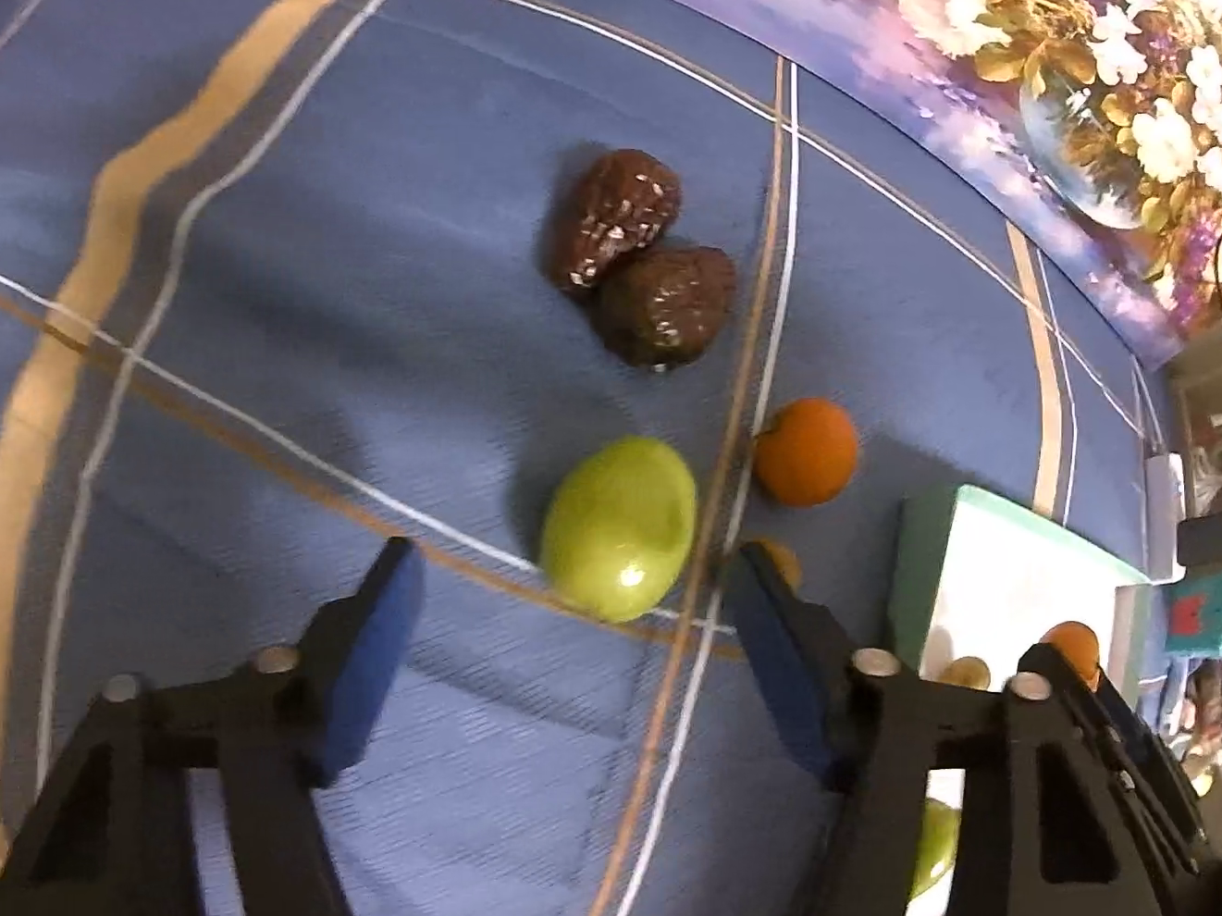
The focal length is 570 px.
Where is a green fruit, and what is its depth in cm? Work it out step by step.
Position in the image: (619, 523)
Opposite edges: (580, 608), (663, 442)
Size in the image = √((663 − 580)² + (608 − 442)²) = 186 px
Actual size ≈ 4.8 cm
Depth = focal length × actual size ÷ size in the image = 570 × 4.8 ÷ 186 = 14.7 cm
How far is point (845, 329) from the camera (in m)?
0.21
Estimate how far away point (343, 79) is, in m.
0.18
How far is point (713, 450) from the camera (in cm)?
18.3
